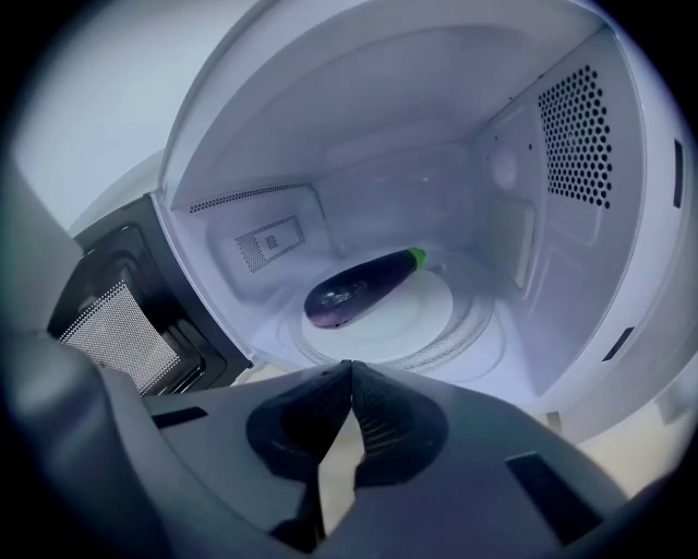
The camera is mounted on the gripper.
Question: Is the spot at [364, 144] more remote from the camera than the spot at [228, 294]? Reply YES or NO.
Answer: YES

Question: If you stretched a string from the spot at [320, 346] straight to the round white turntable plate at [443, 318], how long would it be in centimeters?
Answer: approximately 13.6 centimeters

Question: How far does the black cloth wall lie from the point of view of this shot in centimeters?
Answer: no black cloth wall visible

